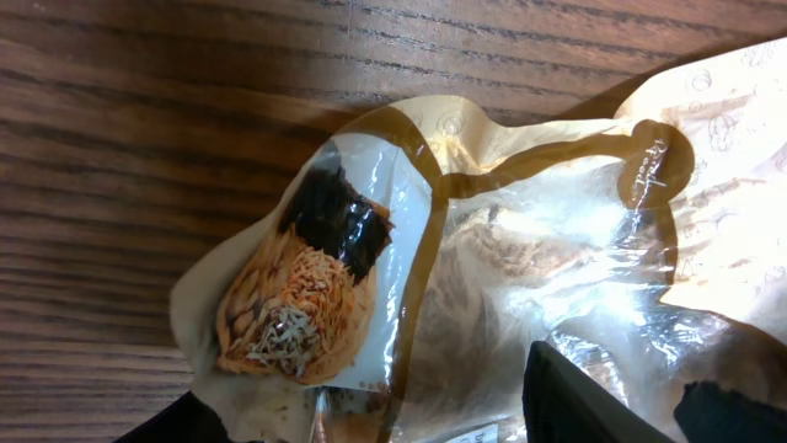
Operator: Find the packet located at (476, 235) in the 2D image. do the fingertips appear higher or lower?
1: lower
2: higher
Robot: 1
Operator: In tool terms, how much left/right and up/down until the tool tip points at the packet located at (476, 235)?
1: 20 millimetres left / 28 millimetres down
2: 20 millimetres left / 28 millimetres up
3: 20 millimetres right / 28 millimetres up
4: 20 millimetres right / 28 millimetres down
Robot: 3
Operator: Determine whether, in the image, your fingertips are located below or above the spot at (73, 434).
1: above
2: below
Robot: 1
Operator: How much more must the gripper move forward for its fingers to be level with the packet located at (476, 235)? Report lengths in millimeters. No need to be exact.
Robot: 13 millimetres.
